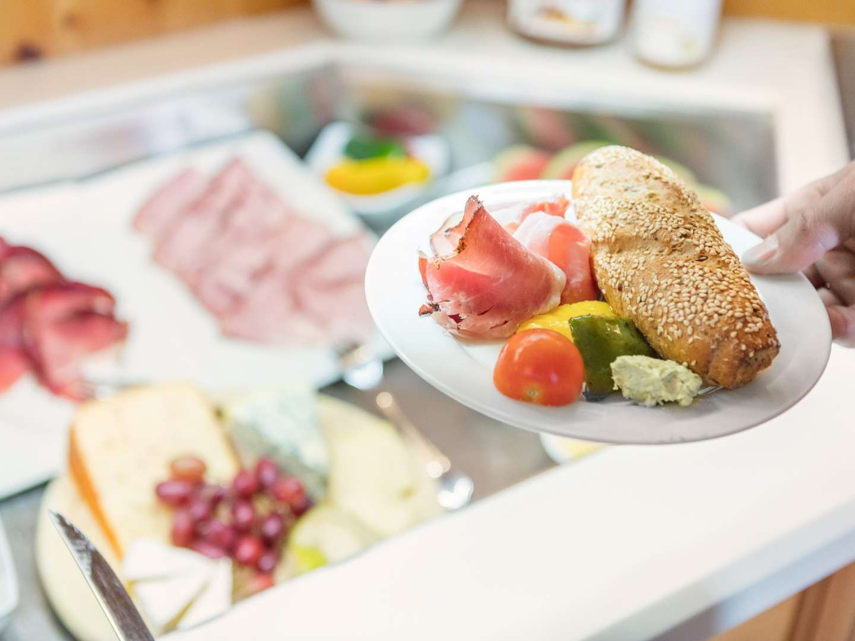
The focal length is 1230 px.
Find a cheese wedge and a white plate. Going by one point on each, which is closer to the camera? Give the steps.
Cheese wedge: at (142, 456), depth ~ 71.0 cm
White plate: at (584, 416), depth ~ 50.1 cm
Depths: 50.1 < 71.0
Answer: white plate
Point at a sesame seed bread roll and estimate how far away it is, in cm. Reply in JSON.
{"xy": [670, 267], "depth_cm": 54.8}
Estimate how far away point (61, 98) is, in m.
0.899
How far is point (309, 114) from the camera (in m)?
1.001
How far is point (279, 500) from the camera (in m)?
0.688
